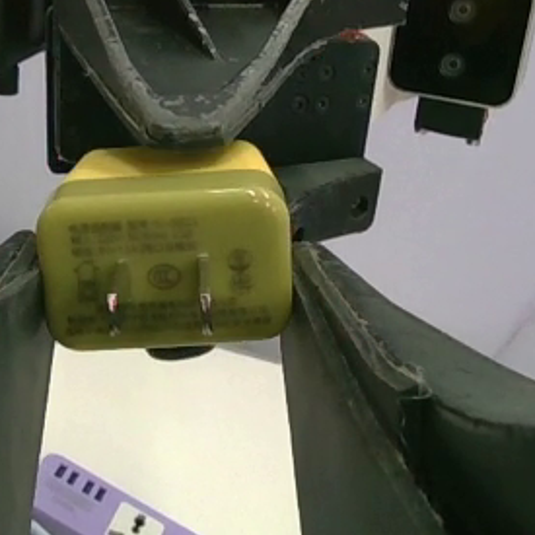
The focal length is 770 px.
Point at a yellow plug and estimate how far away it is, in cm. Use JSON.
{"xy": [166, 251], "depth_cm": 12.1}
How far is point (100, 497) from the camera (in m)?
0.51
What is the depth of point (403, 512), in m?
0.07
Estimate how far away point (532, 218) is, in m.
0.81
